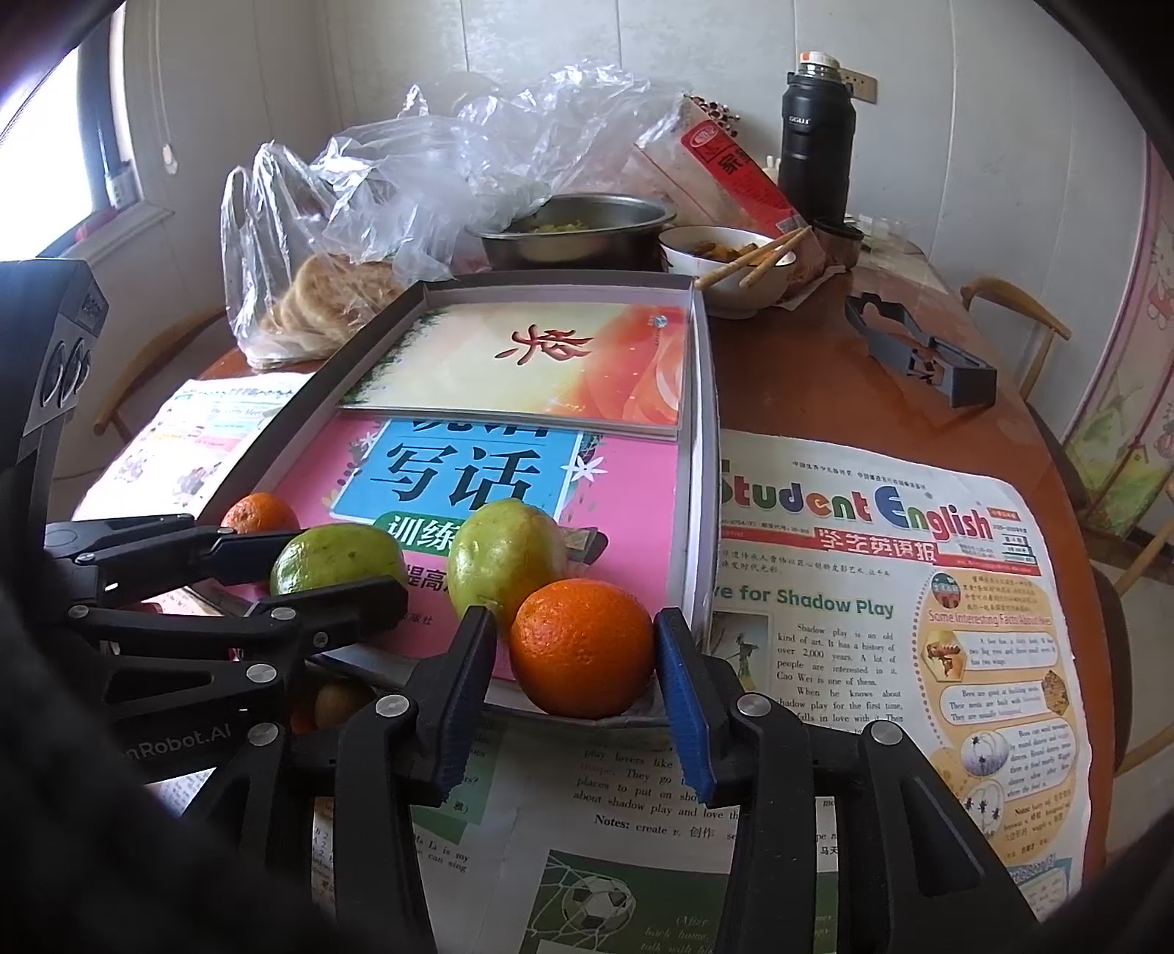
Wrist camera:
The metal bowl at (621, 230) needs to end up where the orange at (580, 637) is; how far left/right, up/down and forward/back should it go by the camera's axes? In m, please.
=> left by 0.03, then down by 0.23, then back by 0.19
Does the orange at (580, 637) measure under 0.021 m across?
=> No.
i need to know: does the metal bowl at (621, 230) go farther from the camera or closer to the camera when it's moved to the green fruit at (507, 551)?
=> closer
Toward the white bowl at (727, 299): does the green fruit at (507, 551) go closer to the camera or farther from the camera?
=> farther
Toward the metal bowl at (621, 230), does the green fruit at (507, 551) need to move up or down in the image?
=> up
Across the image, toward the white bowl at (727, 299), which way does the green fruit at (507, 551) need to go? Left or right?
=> right
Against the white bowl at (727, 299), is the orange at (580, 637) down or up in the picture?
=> down
